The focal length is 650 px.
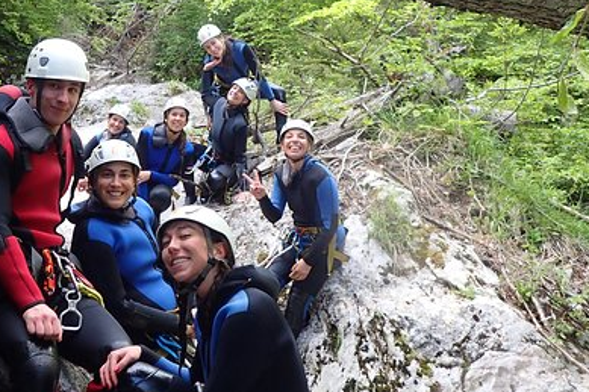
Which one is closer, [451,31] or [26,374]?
[26,374]

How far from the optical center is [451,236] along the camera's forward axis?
23.5 ft

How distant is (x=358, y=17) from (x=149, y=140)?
4.22 m

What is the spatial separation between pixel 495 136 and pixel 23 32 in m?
10.6

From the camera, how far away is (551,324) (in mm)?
6111

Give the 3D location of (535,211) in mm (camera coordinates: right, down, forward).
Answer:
(2628, 168, 7705)

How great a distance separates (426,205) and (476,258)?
0.99 m

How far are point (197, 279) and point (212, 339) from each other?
0.44m

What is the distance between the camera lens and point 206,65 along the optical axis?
10259 millimetres

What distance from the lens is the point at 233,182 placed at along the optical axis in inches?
369

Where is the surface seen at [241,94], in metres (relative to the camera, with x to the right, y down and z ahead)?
(-0.75, -1.42, 9.09)

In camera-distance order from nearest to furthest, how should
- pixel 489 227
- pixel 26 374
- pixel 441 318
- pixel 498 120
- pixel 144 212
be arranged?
pixel 26 374 → pixel 144 212 → pixel 441 318 → pixel 489 227 → pixel 498 120

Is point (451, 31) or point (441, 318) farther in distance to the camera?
point (451, 31)

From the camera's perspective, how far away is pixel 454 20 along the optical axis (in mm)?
9834

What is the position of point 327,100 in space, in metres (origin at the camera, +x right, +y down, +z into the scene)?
(0.51, -1.54, 10.69)

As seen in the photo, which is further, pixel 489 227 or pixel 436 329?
pixel 489 227

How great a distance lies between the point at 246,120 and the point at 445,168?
2.81 meters

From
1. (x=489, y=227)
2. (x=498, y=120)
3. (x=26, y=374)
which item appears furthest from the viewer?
(x=498, y=120)

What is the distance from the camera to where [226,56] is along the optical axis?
9.98 metres

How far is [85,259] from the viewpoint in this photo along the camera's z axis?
4423 millimetres

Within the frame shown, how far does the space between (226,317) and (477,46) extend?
9.11m

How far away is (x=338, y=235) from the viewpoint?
6950 mm

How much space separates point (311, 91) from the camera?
12.1m
